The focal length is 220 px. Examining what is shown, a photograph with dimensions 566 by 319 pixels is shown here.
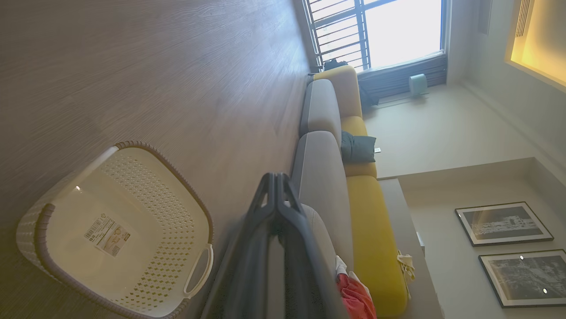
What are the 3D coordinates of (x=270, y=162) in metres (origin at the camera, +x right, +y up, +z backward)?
(-0.066, -0.058, -1.280)

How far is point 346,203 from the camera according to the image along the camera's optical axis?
1.466 metres

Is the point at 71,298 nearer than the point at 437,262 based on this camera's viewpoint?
Yes

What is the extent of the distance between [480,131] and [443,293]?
167.8 cm

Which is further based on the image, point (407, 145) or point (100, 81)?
point (407, 145)

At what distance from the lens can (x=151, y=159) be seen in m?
0.414

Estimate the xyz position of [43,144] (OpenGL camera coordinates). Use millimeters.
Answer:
(-419, 15, -361)

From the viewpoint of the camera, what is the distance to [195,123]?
2.452 feet

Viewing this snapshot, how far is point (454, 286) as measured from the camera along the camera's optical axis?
152.3cm

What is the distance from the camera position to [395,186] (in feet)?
6.718

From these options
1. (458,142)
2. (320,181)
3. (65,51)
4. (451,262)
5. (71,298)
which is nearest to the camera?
(71,298)

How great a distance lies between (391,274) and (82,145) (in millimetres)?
1575

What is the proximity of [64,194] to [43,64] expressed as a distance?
11.67 inches

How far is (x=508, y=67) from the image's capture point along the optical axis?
2138 mm

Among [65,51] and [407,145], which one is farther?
[407,145]

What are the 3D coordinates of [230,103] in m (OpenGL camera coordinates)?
(-0.232, 0.227, -0.985)

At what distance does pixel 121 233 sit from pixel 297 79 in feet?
7.087

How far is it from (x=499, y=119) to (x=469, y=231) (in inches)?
53.26

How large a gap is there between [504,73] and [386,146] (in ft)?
4.787

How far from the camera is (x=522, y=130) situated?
2009mm

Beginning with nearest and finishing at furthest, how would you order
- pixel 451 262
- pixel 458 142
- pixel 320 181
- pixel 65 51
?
1. pixel 65 51
2. pixel 320 181
3. pixel 451 262
4. pixel 458 142

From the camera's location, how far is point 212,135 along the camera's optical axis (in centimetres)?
82.2

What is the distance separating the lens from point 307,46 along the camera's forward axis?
3.132 m
